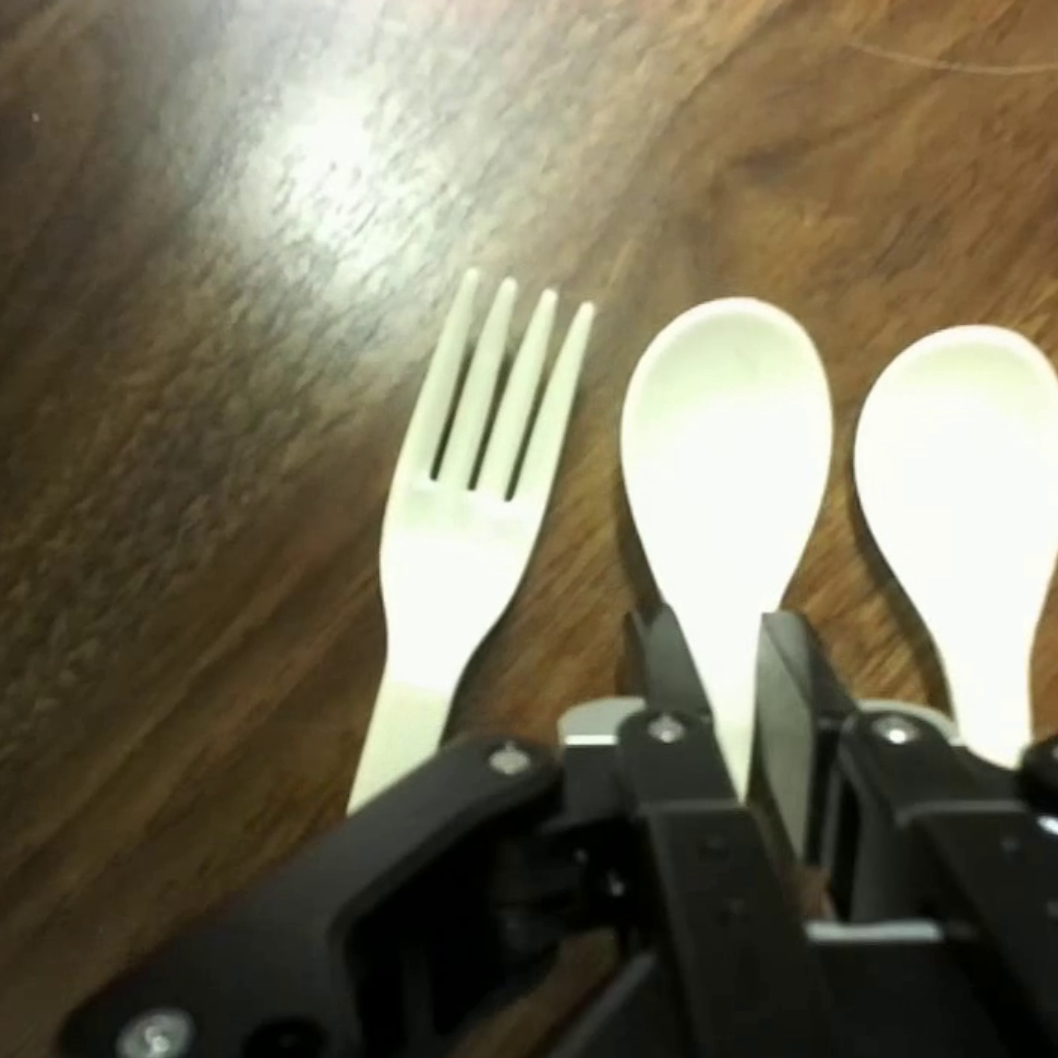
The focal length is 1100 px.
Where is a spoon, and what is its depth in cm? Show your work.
Position in the image: (962, 449)
Edge pixels: (869, 524), (1057, 556)
Apparent size = √((1057 − 869)² + (556 − 524)²) = 191 px
True size ≈ 3.2 cm
Distance from the camera = focal length × true size / apparent size = 1100 × 3.2 / 191 = 18.4 cm
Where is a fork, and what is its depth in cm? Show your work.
Position in the image: (474, 479)
Edge pixels: (382, 531), (523, 570)
Apparent size = √((523 − 382)² + (570 − 531)²) = 146 px
True size ≈ 2.4 cm
Distance from the camera = focal length × true size / apparent size = 1100 × 2.4 / 146 = 18.1 cm
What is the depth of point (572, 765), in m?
0.130
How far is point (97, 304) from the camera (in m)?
0.176
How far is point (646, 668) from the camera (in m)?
0.152
